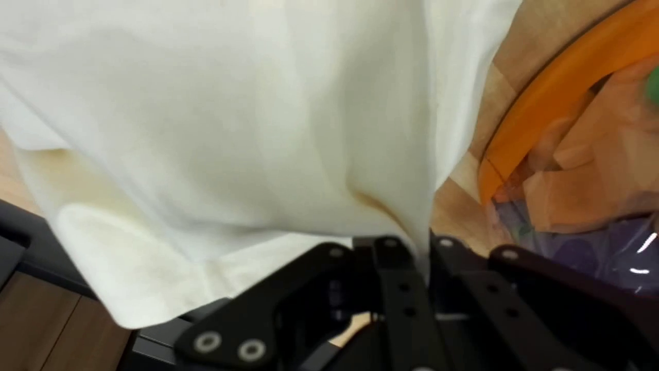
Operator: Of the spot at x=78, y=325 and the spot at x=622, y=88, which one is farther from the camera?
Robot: spot at x=78, y=325
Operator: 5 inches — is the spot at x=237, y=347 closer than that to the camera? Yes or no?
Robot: Yes.
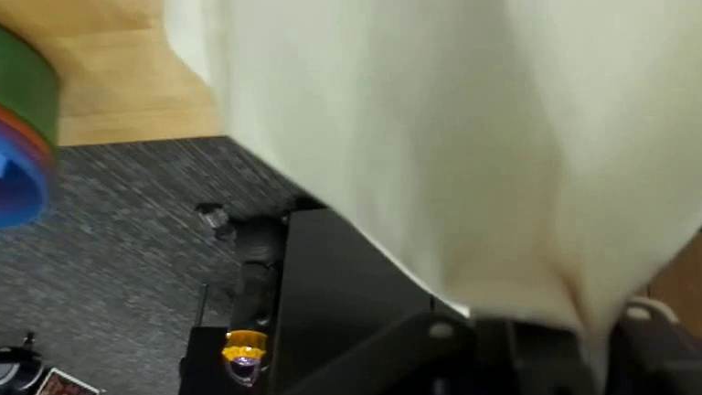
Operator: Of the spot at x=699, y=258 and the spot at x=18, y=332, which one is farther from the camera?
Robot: spot at x=18, y=332
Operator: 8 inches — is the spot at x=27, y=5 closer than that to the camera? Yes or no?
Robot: No.
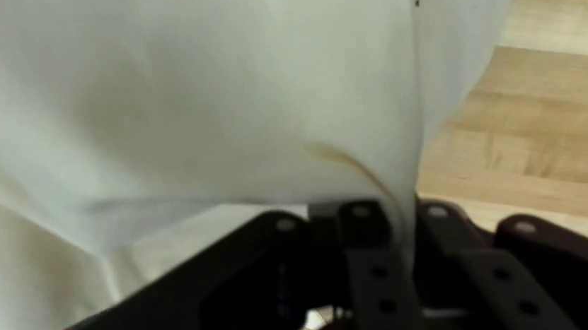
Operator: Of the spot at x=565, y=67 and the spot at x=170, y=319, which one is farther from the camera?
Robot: spot at x=565, y=67
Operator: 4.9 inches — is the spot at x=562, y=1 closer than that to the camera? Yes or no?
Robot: No.
